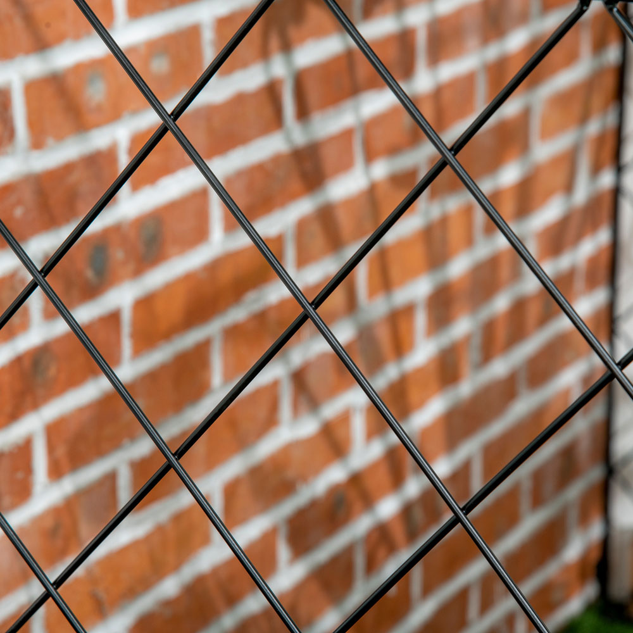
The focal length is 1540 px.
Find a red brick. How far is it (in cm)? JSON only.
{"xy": [108, 81], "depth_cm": 153.7}
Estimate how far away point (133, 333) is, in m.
1.623
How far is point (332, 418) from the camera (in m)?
1.906
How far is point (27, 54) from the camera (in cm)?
146.0
